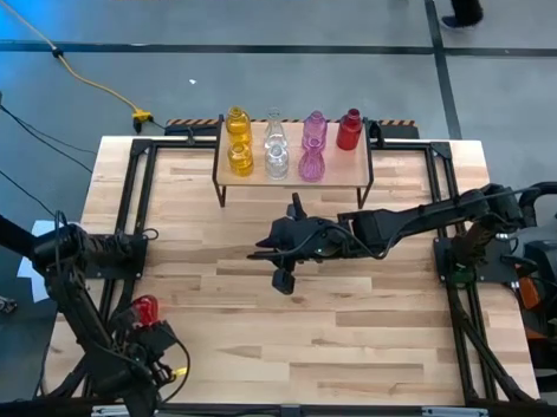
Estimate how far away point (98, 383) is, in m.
0.633
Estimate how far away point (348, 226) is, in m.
0.655
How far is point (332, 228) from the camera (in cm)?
60.6
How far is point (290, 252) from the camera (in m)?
0.669
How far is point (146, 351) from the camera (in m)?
0.775
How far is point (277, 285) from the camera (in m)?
0.686
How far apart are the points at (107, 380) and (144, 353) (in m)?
0.131
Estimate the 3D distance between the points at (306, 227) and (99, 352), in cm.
40.9
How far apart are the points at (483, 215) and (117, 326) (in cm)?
75.7
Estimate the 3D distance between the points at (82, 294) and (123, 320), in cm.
21.3
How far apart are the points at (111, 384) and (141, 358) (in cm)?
10.7
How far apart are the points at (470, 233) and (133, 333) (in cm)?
77.6
